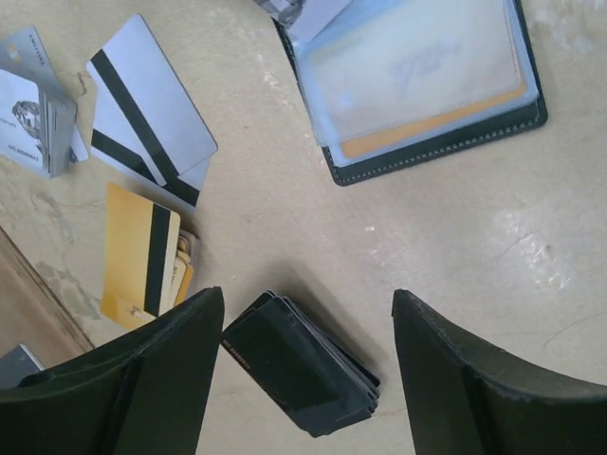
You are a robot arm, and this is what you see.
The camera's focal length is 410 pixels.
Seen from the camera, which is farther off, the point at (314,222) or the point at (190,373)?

The point at (314,222), by depth.

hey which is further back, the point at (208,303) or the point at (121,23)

The point at (121,23) sits farther back.

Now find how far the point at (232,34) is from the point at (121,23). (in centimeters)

About 7.3 centimetres, straight-line.

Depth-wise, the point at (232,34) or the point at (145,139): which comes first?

It looks like the point at (232,34) is nearer.

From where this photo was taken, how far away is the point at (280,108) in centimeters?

Roughly 21.8 centimetres.

